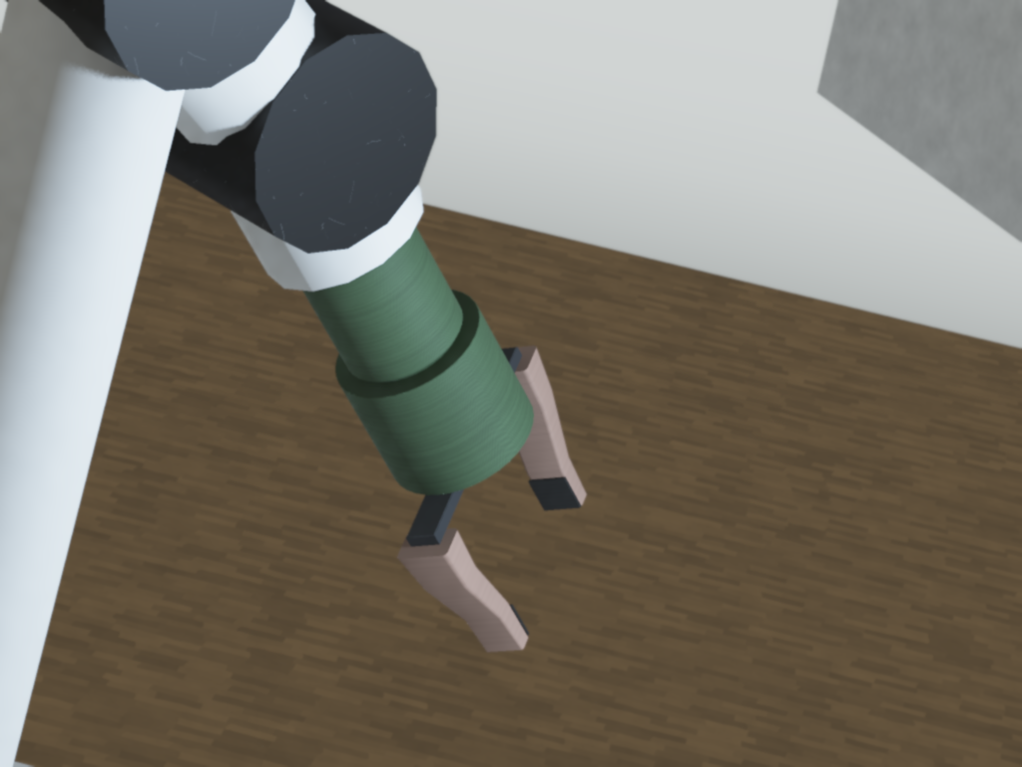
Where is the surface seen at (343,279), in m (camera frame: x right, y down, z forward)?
(-0.066, -0.041, 1.615)

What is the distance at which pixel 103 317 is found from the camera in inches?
58.51

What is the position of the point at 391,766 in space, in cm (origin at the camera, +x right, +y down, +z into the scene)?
(-13.1, 42.2, 449.3)

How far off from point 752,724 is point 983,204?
2.251 metres

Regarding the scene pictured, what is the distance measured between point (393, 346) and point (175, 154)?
127 mm

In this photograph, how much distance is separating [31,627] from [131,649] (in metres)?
3.135

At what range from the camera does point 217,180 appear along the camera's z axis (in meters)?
1.569

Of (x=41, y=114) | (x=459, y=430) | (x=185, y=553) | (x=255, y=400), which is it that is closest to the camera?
(x=41, y=114)

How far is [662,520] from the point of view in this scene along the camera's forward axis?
209.18 inches

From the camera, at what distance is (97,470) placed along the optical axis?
5.104 metres

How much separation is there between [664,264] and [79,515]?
1.567 m

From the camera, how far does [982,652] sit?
16.773ft

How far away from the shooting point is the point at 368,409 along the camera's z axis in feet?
5.474

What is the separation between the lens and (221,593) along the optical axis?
4.832 meters

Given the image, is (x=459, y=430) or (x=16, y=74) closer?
(x=16, y=74)

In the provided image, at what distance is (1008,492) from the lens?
5.655 metres

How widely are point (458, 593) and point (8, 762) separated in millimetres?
227

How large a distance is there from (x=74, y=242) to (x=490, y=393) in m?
0.260

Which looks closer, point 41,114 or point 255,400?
point 41,114

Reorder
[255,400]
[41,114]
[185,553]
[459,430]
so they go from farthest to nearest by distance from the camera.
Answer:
1. [255,400]
2. [185,553]
3. [459,430]
4. [41,114]

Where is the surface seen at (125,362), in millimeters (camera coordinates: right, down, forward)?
(-517, -29, 5468)

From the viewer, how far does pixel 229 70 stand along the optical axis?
145.9 cm

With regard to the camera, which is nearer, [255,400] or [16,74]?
[16,74]
